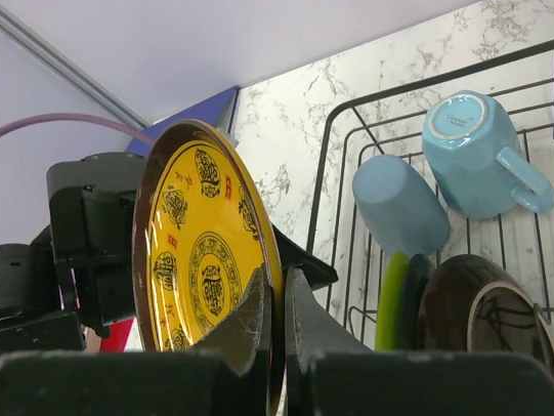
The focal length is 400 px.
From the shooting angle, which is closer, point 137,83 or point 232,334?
point 232,334

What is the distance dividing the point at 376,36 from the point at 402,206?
42.4cm

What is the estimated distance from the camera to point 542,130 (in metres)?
0.427

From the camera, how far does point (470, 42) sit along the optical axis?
545 millimetres

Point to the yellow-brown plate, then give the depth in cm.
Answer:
(201, 262), 20.0 cm

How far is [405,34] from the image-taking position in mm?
630

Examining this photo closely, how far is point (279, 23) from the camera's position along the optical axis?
0.684 metres

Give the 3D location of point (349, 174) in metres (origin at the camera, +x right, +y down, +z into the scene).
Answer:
(0.100, -0.045, 0.551)

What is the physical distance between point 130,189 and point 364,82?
0.482 meters

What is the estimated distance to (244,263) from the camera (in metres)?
0.165

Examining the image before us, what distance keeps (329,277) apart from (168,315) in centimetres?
18.0

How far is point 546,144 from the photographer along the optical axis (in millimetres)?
416

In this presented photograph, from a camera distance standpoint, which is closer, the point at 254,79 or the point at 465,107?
the point at 465,107

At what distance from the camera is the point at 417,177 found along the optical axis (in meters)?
0.349

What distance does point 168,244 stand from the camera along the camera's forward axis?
0.740 ft

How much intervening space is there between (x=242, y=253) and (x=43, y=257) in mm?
192

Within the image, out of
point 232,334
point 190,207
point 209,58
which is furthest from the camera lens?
point 209,58

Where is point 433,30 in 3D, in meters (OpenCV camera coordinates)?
(0.234, -0.265, 0.597)
